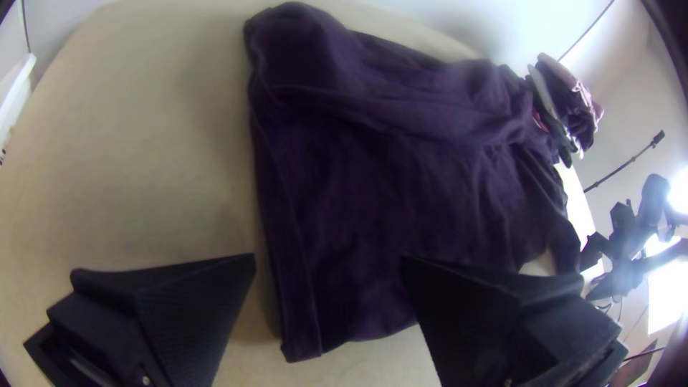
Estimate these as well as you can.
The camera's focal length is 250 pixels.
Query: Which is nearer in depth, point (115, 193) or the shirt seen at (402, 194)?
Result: Checking point (115, 193) against the shirt seen at (402, 194), the one with less depth is point (115, 193).
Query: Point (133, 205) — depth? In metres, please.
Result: Point (133, 205) sits 0.118 metres from the camera.
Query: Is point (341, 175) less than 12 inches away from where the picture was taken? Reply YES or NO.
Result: YES
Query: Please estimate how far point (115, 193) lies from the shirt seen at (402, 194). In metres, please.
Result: The real-world distance between point (115, 193) and the shirt seen at (402, 194) is approximately 0.200 metres.
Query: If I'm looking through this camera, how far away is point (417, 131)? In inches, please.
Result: The estimated depth of point (417, 131) from the camera is 7.8 inches.
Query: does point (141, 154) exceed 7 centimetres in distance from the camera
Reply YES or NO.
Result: YES
